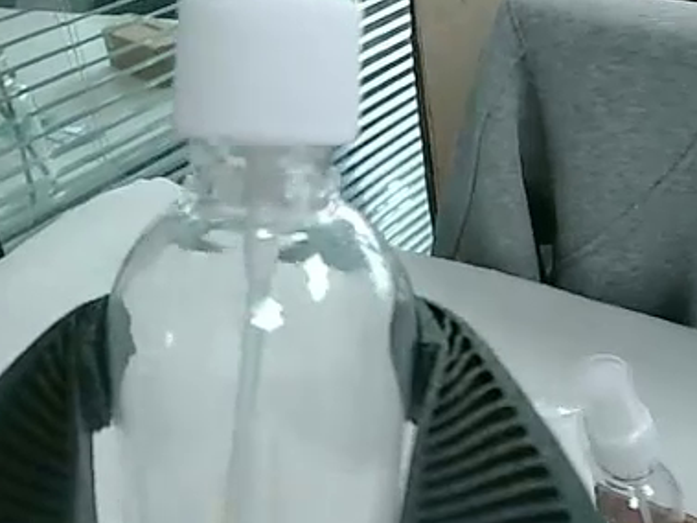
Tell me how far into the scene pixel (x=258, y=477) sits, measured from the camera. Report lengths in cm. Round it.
12
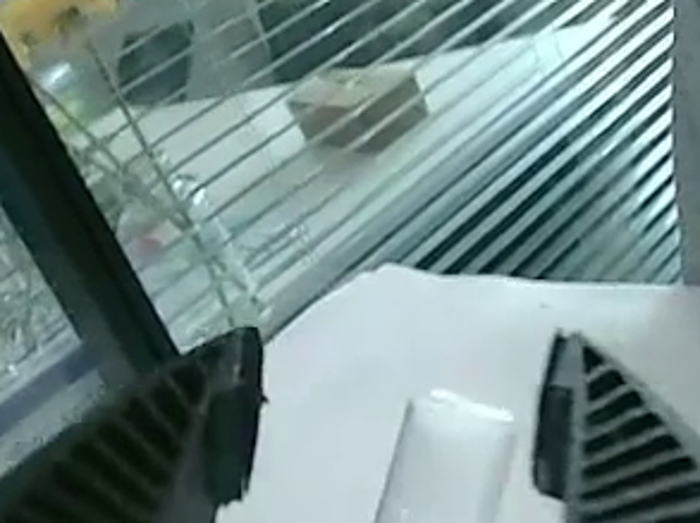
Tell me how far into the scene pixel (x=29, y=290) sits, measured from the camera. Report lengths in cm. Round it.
74
